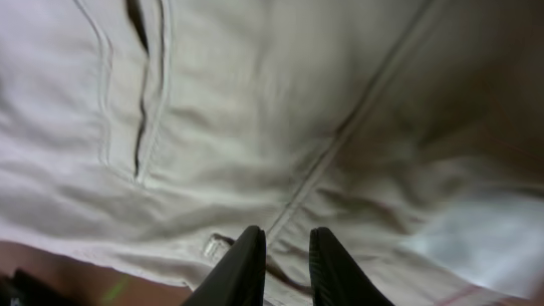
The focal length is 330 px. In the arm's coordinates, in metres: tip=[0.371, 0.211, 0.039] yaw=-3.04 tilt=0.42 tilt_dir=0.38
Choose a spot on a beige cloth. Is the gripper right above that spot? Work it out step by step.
Beige cloth: pixel (290, 116)
Spot straight below the gripper: (331, 157)
Gap right in the picture ~ -0.019 m
Gap up in the picture ~ 0.015 m
Picture right, in the arm's axes = (cos(yaw), sin(yaw)) = (cos(-3.04), sin(-3.04)) = (-0.995, -0.101)
Picture up, in the arm's axes = (-sin(yaw), cos(yaw)) = (0.101, -0.995)
Move = gap right * picture right + gap up * picture up = -0.019 * (-0.995, -0.101) + 0.015 * (0.101, -0.995) = (0.020, -0.013) m
Goal = tip + move = (0.371, 0.211) + (0.020, -0.013) = (0.391, 0.198) m
Length of the move = sqrt(0.020**2 + (-0.013)**2) = 0.024 m
Lined up (within 0.02 m)? 0.024 >= 0.02, so no
